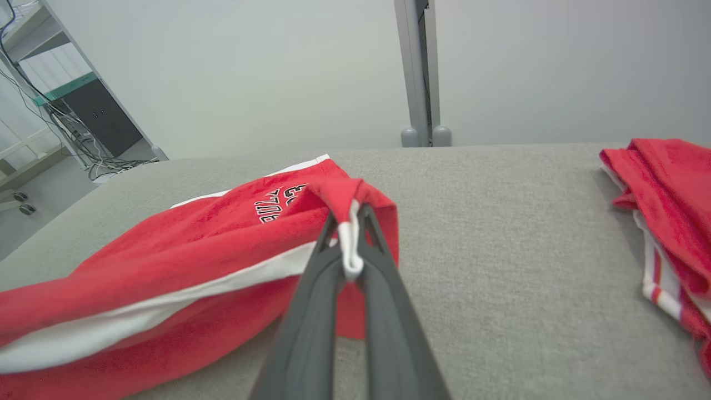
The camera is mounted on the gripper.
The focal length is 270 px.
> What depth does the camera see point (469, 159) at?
Around 30.5 centimeters.
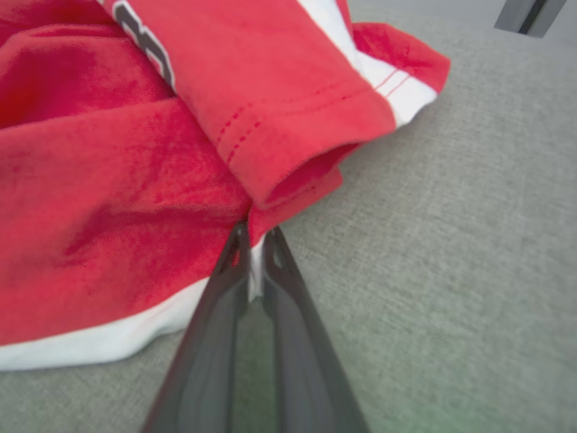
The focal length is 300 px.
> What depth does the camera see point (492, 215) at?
Around 13.0 centimeters.
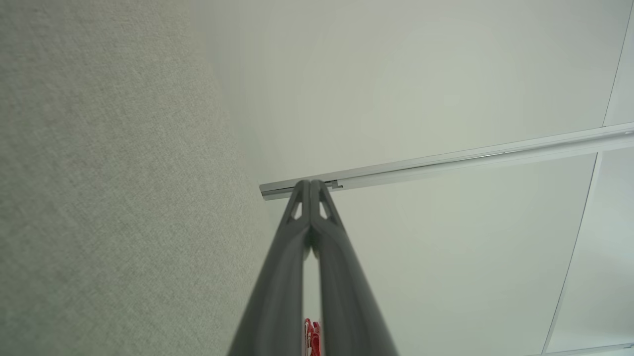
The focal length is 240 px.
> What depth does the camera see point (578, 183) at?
Around 71.6 centimeters.
